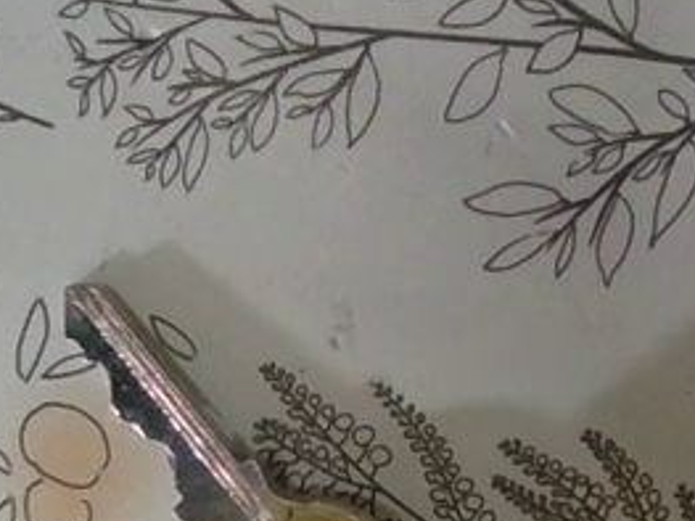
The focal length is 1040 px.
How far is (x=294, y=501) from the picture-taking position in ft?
0.302

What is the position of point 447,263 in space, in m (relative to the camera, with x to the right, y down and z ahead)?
(0.009, 0.000, 0.089)

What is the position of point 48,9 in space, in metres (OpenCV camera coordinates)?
(-0.026, -0.022, 0.094)

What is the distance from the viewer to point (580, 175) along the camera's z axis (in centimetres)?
8.7

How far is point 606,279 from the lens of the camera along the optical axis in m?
0.087

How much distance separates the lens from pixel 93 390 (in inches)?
3.78

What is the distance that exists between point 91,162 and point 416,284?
0.031m

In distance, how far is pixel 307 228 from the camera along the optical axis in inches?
3.60

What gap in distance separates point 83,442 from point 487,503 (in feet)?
0.124

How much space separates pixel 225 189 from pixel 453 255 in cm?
2.1

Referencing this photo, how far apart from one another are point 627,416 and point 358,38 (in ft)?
0.131

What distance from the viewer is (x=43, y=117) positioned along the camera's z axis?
95 mm

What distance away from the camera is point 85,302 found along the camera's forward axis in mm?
95

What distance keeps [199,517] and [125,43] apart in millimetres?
43

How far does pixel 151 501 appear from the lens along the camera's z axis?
0.314 feet

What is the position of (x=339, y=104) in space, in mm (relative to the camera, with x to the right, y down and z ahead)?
(-1, -13, 90)

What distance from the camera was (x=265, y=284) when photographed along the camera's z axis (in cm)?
9.2
